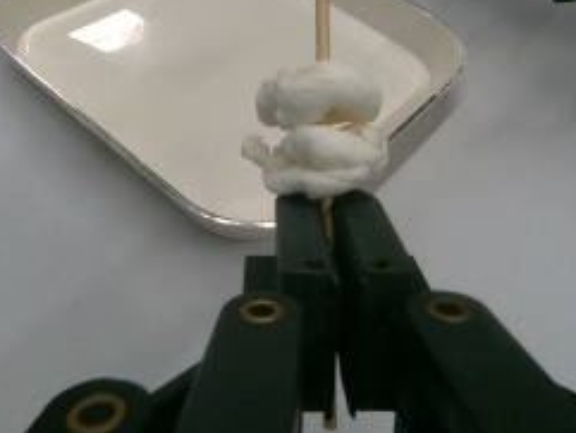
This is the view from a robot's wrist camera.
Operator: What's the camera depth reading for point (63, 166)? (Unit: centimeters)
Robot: Around 17.0 cm
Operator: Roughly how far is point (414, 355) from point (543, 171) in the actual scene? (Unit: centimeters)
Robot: Around 17.1 cm
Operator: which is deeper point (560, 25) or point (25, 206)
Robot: Point (560, 25)
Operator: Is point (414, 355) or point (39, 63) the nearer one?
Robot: Point (414, 355)
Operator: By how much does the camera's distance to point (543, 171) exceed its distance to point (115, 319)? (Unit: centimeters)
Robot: Around 6.8 cm
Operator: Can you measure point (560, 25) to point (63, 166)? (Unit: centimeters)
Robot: Around 26.5 cm
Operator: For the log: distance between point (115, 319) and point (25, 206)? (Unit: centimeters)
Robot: Around 4.9 cm
